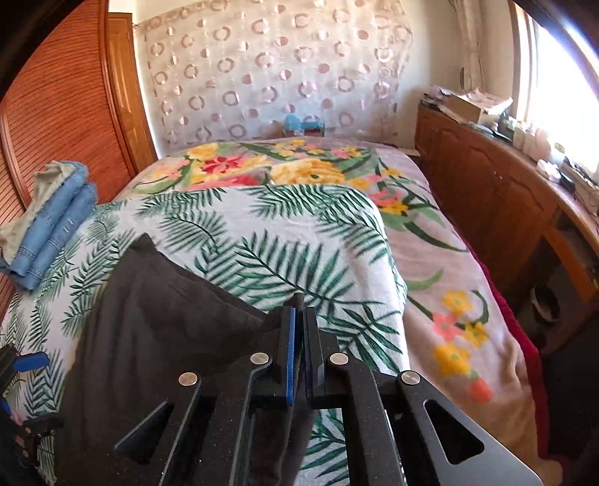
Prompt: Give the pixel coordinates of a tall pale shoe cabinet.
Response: I can't answer that: there isn't a tall pale shoe cabinet in the photo.

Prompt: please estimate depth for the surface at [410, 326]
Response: Approximately 42.9cm.

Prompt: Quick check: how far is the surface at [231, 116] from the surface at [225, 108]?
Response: ~9.2cm

